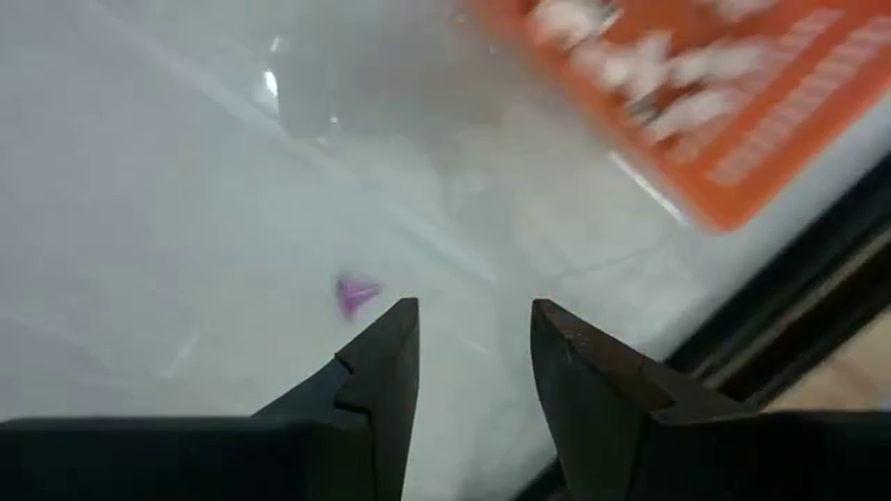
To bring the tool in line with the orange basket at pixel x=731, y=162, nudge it right.
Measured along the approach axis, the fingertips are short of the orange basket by 0.090m.
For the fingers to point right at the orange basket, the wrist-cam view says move up.
